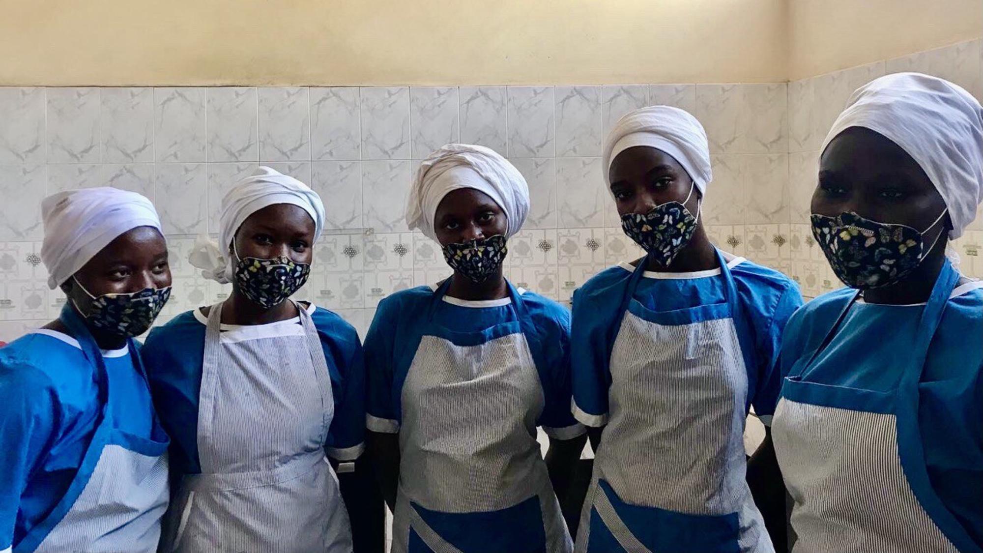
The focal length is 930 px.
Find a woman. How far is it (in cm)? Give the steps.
Location: (674, 354)
Opposite edges: (666, 106), (674, 547)
Apparent size = √((674 − 666)² + (547 − 106)²) = 441 px
Real size ≈ 80.0 cm
Depth = focal length × real size ÷ apparent size = 930 × 80.0 ÷ 441 = 168.7 cm
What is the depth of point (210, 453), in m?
1.71
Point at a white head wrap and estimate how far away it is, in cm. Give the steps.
Location: (247, 206)
Opposite edges: (190, 263), (300, 181)
Apparent size = √((300 − 190)² + (263 − 181)²) = 137 px
Real size ≈ 26.3 cm
Depth = focal length × real size ÷ apparent size = 930 × 26.3 ÷ 137 = 178.5 cm
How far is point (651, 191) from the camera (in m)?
1.68
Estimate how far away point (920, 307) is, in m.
1.34
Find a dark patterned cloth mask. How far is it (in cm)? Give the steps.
Location: (870, 248)
Opposite edges: (816, 241), (926, 254)
Apparent size = √((926 − 816)² + (254 − 241)²) = 111 px
Real size ≈ 15.7 cm
Depth = focal length × real size ÷ apparent size = 930 × 15.7 ÷ 111 = 131.5 cm
